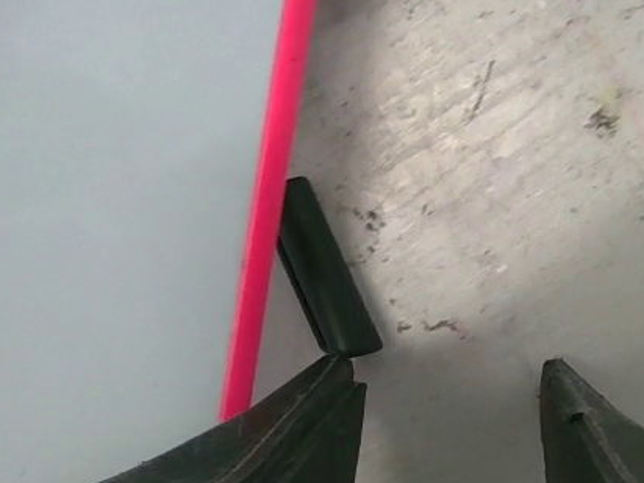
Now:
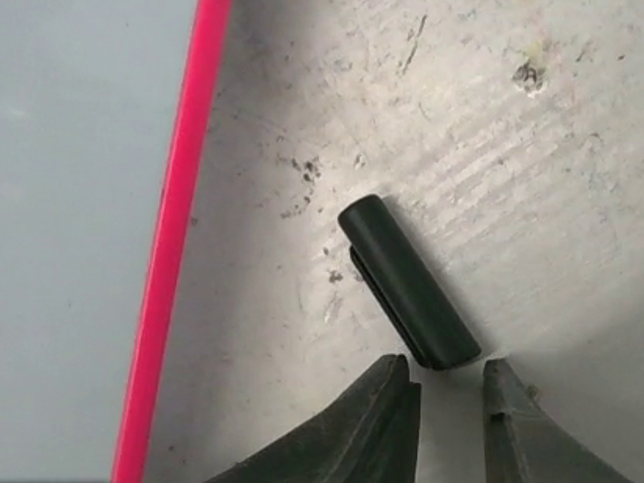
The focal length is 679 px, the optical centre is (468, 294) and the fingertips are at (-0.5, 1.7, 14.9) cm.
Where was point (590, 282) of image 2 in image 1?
out of view
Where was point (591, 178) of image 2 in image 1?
out of view
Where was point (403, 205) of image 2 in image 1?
[472, 254]
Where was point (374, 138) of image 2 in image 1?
[440, 186]
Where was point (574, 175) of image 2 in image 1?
out of view
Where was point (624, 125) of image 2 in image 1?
out of view
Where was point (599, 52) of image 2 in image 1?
out of view
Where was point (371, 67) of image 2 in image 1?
[435, 114]
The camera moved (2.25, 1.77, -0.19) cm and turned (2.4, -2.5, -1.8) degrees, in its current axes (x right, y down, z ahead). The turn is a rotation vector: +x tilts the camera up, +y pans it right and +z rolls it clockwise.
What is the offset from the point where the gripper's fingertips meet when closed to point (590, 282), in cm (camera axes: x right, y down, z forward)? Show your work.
In image 1: out of view, so can't triangulate
Depth by eye ≈ 14.6 cm
Right of the camera = (x − centre x) × depth / focal length = (590 − 468) × 14.6 / 679 = 2.6 cm
Down from the camera = (y − centre y) × depth / focal length = (282 − 294) × 14.6 / 679 = -0.3 cm
Offset = (right, down, depth) − fingertips = (2.6, -0.3, 14.6) − (-0.5, 1.7, 14.9) = (3.1, -2.0, -0.3) cm
Is that point where the fingertips would close? maybe
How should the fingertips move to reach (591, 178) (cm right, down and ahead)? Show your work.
In image 1: out of view, so can't triangulate
Depth by eye ≈ 14.4 cm
Right of the camera = (x − centre x) × depth / focal length = (591 − 468) × 14.4 / 679 = 2.6 cm
Down from the camera = (y − centre y) × depth / focal length = (178 − 294) × 14.4 / 679 = -2.5 cm
Offset = (right, down, depth) − fingertips = (2.6, -2.5, 14.4) − (-0.5, 1.7, 14.9) = (3.1, -4.2, -0.5) cm
Is that point where the fingertips would close? no
